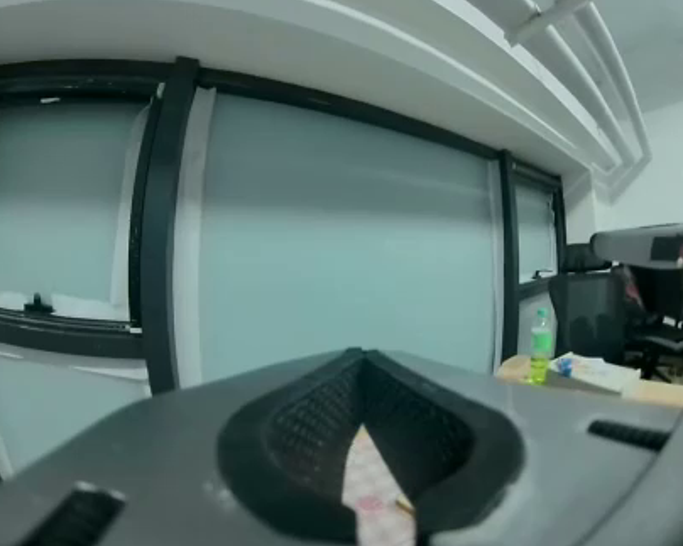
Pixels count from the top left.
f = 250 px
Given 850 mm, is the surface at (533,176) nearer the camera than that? No
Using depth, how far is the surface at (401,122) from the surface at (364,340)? About 939 mm
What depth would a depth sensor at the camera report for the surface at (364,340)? About 1029 mm
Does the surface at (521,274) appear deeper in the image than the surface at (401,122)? Yes
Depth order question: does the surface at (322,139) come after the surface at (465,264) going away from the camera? No
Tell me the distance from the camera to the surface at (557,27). About 499 mm
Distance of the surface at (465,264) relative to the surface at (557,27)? About 1177 mm
